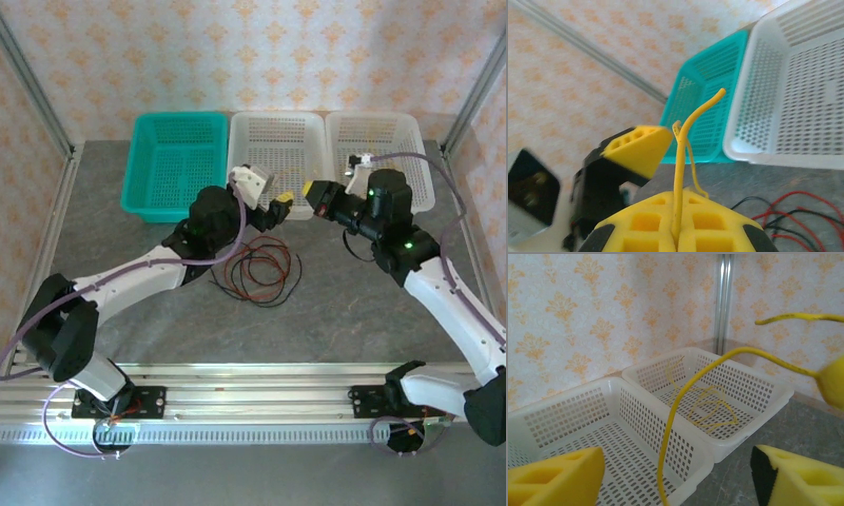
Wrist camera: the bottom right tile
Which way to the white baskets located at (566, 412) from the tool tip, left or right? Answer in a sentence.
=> The side of the gripper that the white baskets located at (566, 412) is on is the left.
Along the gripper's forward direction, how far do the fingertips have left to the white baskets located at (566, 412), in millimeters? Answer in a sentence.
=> Projected onto the approach axis, the distance from the fingertips to the white baskets located at (566, 412) comes to 312 mm.
